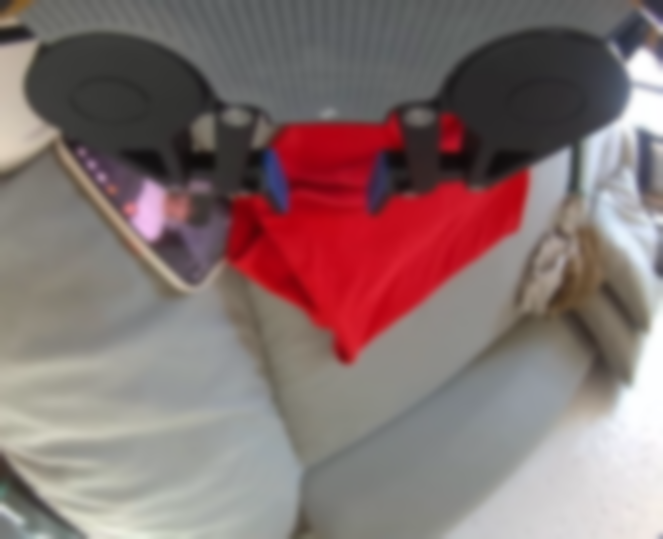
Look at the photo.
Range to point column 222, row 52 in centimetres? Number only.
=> 4.2
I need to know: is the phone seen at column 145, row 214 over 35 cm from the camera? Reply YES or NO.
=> NO
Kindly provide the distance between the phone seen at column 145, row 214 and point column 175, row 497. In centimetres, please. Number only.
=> 24.8
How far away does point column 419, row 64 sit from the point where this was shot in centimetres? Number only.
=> 4.5
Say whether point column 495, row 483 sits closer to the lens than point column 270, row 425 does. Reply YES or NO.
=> NO
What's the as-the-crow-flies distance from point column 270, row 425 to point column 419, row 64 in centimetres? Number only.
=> 35.3
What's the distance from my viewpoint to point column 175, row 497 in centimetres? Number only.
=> 20.6
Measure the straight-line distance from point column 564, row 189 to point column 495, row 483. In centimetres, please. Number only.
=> 67.5
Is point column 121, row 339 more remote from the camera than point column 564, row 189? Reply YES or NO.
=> NO
